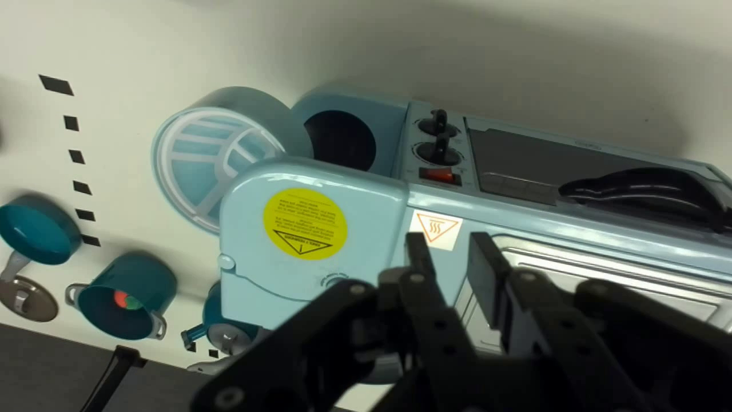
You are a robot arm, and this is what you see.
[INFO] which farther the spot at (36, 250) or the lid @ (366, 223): The spot at (36, 250).
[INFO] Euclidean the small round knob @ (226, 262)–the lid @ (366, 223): 12.6 centimetres.
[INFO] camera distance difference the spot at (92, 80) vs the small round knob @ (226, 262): 15.4 centimetres.
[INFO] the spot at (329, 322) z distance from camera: 10.6 centimetres.
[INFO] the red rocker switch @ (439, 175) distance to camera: 30.4 centimetres.
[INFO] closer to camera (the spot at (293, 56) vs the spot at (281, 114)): The spot at (281, 114).
